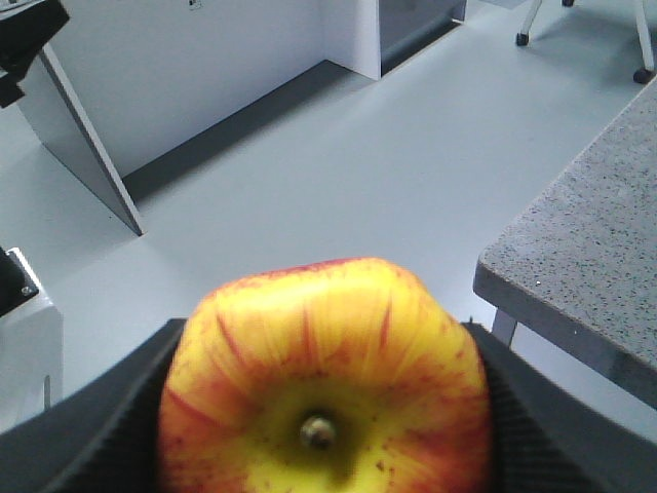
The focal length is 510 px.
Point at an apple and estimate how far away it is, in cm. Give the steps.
Pixel: (323, 380)
Endpoints: (167, 375), (485, 375)
Size in the image = 485 - 167 = 318 px
Actual size ~ 5.7 cm
Depth = focal length * actual size / size in the image = 510 * 5.7 / 318 = 9.1 cm
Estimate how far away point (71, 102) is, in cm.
131.0
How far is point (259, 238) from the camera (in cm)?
160.0
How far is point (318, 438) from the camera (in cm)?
8.8
